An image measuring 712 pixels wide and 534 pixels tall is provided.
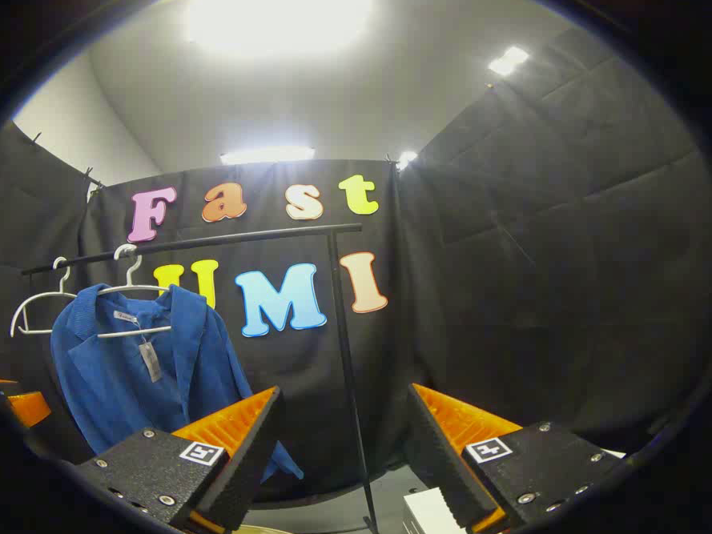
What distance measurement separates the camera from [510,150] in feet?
2.13

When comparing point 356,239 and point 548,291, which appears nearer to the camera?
point 548,291

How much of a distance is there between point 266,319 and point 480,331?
0.83 m

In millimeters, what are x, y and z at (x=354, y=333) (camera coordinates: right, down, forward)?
(-5, 326, 1076)

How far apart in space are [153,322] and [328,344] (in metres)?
0.74

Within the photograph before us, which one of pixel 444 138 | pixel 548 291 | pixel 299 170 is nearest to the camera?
pixel 548 291

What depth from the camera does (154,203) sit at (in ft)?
3.40

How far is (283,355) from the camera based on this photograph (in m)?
0.96

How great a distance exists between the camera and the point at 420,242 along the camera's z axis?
1.17 metres

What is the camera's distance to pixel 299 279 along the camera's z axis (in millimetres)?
1075

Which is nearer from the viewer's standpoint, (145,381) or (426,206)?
(145,381)

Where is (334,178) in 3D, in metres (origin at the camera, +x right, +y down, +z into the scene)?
(-0.114, -0.544, 1.317)

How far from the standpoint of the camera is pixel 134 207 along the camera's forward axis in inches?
38.67

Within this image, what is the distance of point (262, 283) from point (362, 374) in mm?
633

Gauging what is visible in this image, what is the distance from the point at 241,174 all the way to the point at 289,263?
0.64m

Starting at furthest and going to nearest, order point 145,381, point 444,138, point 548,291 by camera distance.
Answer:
point 444,138, point 548,291, point 145,381

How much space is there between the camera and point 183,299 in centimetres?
43.5

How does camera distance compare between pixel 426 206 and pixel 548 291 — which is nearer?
pixel 548 291

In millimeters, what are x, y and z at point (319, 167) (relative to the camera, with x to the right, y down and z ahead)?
(-195, -627, 1317)

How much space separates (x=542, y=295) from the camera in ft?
1.91

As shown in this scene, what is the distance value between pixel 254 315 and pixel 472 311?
0.85 meters

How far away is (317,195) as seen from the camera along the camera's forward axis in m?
1.26

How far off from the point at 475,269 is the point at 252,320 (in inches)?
35.34
